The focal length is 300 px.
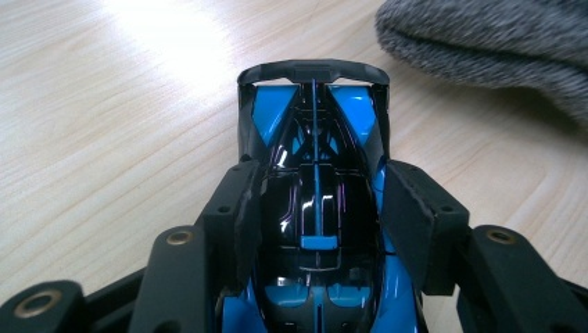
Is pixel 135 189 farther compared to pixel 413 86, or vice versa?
pixel 413 86

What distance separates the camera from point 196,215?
0.449ft

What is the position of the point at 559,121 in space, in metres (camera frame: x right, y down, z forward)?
(0.144, -0.025, 0.162)

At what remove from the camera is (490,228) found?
68 mm

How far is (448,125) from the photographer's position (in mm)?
162

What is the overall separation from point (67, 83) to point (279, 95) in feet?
0.49

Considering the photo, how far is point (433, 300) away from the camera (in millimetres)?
107

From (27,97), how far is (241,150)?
0.16 meters

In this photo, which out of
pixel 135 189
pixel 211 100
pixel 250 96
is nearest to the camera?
pixel 250 96

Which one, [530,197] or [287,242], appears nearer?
[287,242]

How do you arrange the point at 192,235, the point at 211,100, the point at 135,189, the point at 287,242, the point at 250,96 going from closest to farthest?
the point at 192,235 → the point at 287,242 → the point at 250,96 → the point at 135,189 → the point at 211,100

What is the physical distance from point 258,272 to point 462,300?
0.169ft

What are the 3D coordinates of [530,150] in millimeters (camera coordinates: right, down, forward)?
(121, -8, 153)

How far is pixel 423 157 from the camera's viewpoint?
15.1cm

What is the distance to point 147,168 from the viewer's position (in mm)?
151

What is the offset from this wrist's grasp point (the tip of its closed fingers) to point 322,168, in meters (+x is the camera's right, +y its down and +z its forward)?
(-0.001, -0.007, -0.016)

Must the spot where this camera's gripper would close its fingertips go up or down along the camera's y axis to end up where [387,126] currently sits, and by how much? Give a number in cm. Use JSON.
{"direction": "up", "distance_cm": 2.3}

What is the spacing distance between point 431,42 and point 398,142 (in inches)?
2.02

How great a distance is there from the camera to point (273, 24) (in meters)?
0.21

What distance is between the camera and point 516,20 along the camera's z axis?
12.9cm

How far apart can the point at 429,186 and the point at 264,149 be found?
5.4 centimetres

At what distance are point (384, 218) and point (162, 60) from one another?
0.17 m

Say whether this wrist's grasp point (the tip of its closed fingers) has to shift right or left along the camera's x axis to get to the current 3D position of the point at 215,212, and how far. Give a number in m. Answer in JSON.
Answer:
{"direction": "left", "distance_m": 0.028}

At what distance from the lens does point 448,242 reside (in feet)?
0.22

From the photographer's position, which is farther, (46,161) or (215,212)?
(46,161)

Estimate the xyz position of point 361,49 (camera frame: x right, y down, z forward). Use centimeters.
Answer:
(4.4, -7.7, 19.8)

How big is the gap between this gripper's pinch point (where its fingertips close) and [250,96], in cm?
4.6
